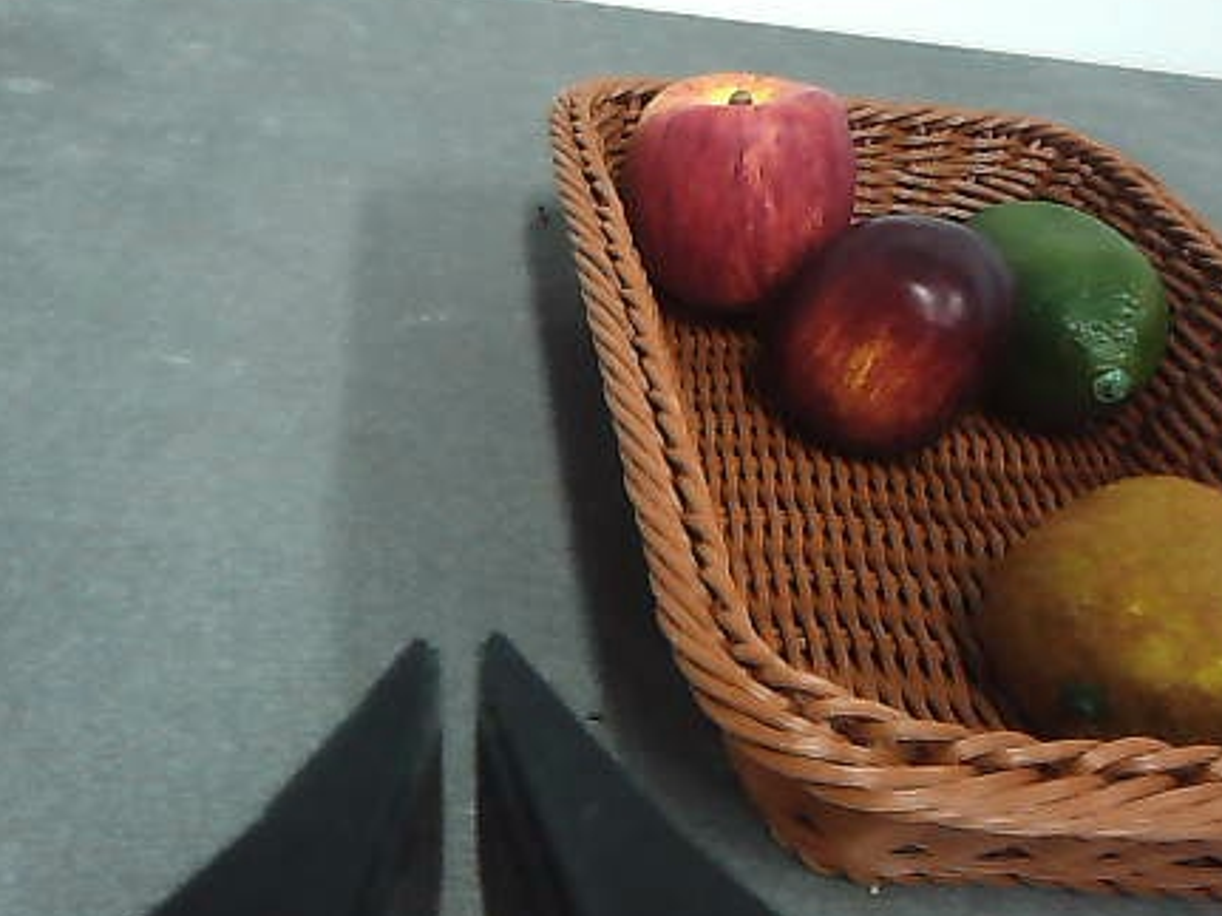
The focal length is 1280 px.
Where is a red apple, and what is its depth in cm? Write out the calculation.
Position in the image: (738, 188)
Edge pixels: (738, 75), (738, 310)
Apparent size = 310 - 75 = 235 px
True size ~ 7.3 cm
Depth = focal length * true size / apparent size = 1280 * 7.3 / 235 = 39.8 cm
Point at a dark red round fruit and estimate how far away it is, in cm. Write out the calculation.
Position in the image: (883, 327)
Edge pixels: (796, 425), (983, 238)
Apparent size = sqrt((983 - 796)**2 + (425 - 238)**2) = 264 px
True size ~ 6.9 cm
Depth = focal length * true size / apparent size = 1280 * 6.9 / 264 = 33.5 cm
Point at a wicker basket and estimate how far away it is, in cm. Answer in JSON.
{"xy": [647, 387], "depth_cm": 27.8}
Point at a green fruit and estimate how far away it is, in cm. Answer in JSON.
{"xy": [1078, 310], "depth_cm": 35.0}
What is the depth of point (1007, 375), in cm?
36.2
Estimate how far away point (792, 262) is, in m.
0.377
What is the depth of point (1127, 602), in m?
0.254
